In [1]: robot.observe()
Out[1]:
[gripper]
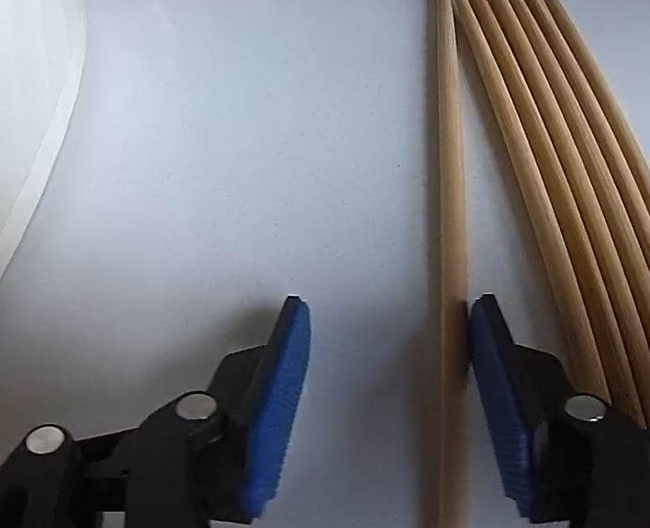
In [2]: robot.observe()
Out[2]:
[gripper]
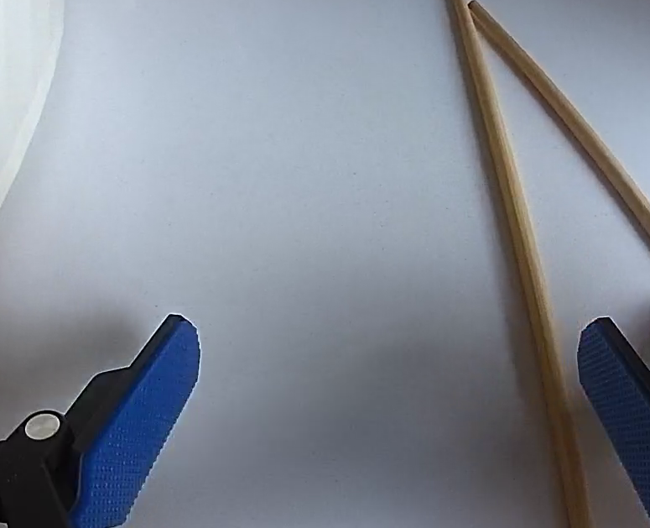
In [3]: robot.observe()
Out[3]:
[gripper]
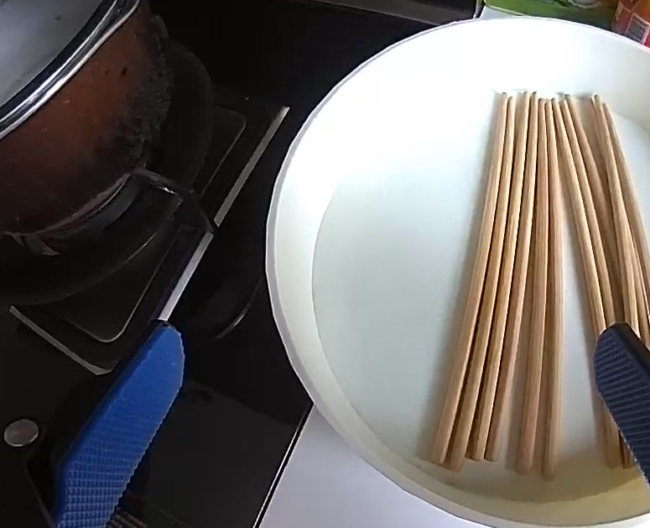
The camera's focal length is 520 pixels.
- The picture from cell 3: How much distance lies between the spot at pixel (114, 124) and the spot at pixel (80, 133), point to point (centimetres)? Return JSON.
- {"value_cm": 2.2}
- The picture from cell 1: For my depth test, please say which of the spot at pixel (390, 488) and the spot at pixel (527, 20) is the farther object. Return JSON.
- {"value": "spot at pixel (527, 20)"}
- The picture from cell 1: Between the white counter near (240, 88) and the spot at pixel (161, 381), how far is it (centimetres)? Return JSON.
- {"value_cm": 9.8}
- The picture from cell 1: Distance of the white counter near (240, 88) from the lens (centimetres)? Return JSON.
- {"value_cm": 16.6}
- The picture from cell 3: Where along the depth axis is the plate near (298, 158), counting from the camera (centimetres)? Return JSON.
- {"value_cm": 25.6}
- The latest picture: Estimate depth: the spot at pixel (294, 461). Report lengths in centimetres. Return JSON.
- {"value_cm": 27.3}
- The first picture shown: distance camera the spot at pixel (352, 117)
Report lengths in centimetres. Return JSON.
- {"value_cm": 15.5}
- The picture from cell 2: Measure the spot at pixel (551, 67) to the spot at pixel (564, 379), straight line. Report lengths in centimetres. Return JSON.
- {"value_cm": 12.0}
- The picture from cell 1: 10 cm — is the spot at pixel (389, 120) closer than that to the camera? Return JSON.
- {"value": false}
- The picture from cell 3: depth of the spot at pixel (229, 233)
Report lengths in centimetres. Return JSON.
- {"value_cm": 33.8}
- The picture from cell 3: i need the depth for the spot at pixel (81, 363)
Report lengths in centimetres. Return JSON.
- {"value_cm": 31.0}
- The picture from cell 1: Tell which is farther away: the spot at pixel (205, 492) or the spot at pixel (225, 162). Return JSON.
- {"value": "spot at pixel (225, 162)"}
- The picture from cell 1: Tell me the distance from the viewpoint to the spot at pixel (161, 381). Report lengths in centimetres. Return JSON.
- {"value_cm": 13.7}
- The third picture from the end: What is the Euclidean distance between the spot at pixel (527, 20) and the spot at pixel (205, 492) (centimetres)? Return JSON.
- {"value_cm": 16.9}
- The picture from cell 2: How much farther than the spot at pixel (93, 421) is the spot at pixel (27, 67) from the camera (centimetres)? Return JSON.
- {"value_cm": 5.3}
